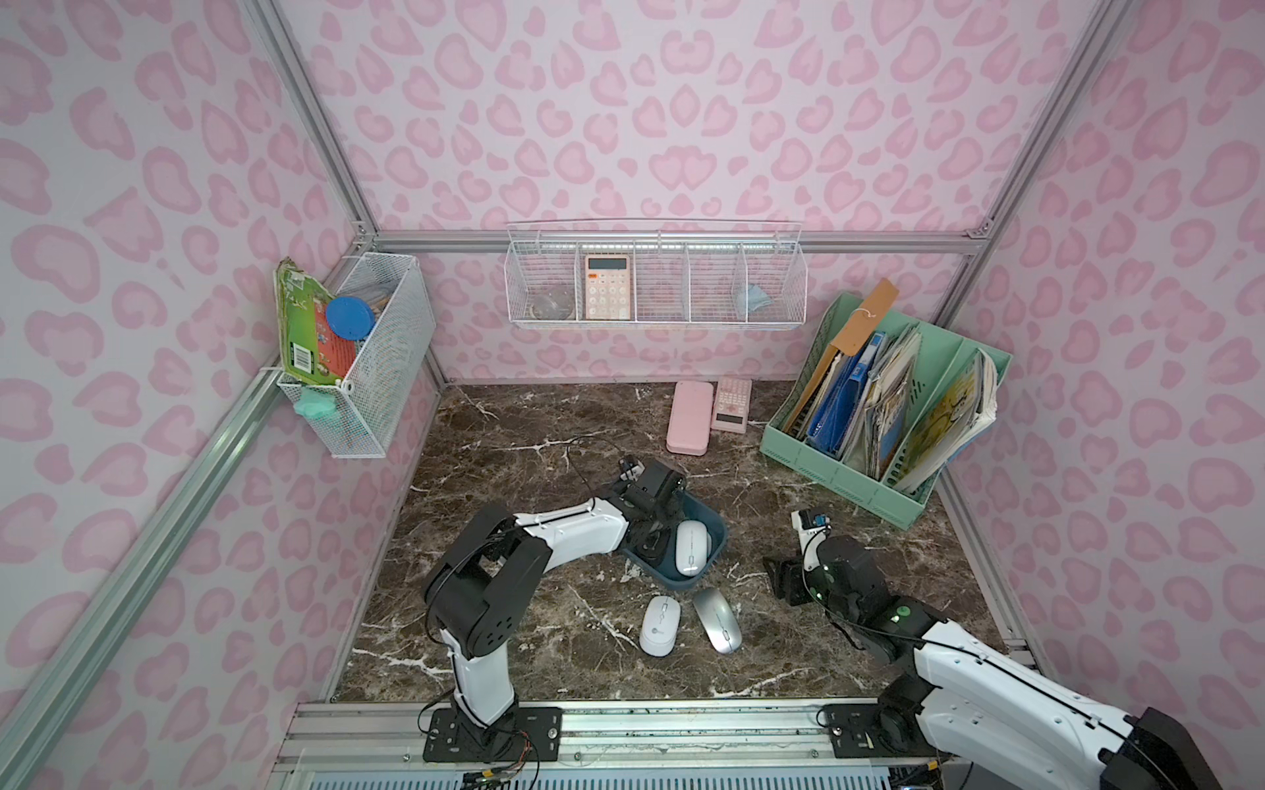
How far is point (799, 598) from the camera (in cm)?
75.3
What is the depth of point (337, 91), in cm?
78.6
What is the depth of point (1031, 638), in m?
0.88
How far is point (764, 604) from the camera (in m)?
0.87
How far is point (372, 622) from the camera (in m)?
0.86
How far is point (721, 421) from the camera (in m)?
1.12
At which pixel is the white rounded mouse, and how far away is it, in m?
(694, 545), 0.927 m
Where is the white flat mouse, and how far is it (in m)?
(659, 631), 0.824 m
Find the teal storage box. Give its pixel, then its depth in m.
(667, 570), 0.919 m
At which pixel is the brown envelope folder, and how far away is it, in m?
(882, 298), 0.920 m
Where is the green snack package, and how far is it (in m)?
(311, 352), 0.708 m
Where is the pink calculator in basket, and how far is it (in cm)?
(607, 278), 96.0 cm
